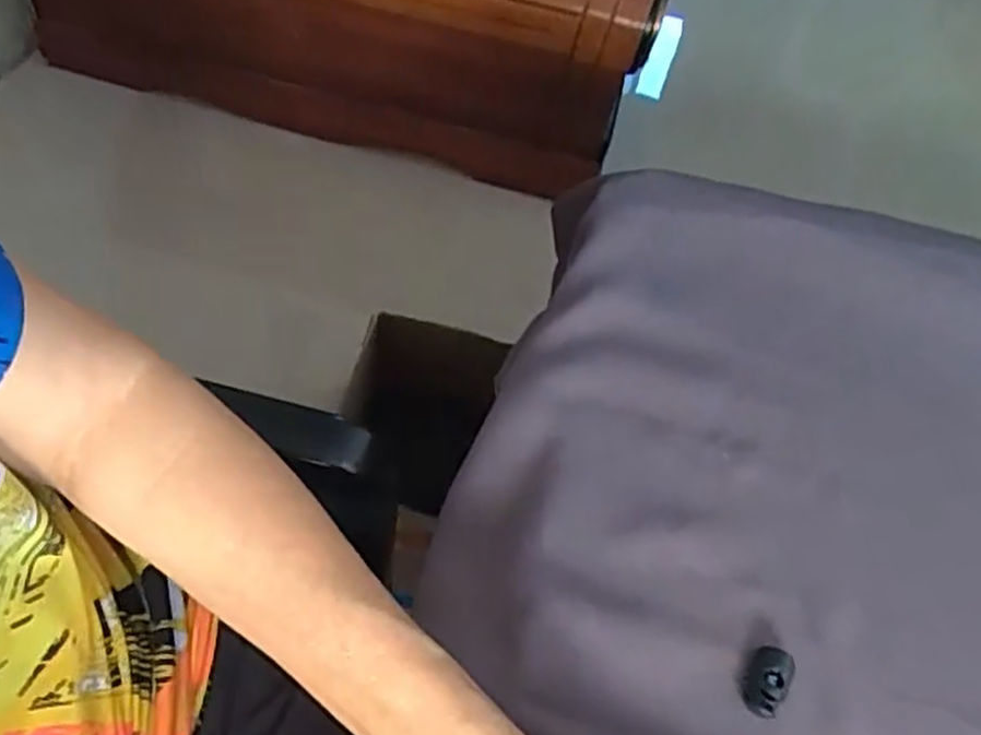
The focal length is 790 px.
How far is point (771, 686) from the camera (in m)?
0.33
